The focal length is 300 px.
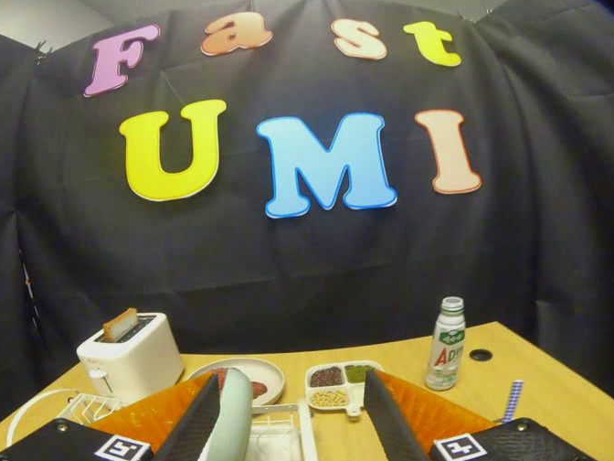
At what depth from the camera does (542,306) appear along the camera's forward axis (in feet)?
2.346

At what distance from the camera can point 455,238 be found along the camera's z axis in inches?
31.32

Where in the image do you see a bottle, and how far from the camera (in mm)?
(446, 344), 394 mm

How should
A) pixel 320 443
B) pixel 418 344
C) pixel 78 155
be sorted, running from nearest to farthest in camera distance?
pixel 320 443, pixel 418 344, pixel 78 155

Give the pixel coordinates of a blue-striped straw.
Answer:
(513,401)

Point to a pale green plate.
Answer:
(227, 440)

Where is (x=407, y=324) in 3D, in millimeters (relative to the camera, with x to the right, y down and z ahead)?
(289, 300, 782)

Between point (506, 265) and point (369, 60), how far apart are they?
2.808 feet

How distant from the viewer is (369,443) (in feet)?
1.016

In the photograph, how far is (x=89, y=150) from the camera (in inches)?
28.32

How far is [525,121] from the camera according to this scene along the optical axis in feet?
2.550

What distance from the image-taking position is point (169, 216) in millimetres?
741

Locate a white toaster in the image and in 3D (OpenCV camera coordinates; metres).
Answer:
(130, 358), at (-0.282, 0.225, 0.374)

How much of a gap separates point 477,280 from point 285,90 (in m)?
0.851

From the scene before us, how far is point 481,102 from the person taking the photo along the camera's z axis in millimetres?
810

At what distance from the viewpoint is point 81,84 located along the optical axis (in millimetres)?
719

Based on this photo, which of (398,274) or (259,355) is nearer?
(259,355)

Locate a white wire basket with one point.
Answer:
[90, 408]

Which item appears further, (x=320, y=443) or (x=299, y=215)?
(x=299, y=215)

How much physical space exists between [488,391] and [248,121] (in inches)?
35.17

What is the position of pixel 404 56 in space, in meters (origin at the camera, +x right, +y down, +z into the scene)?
(0.325, -0.676, 0.800)

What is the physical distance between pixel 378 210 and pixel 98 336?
2.414 feet
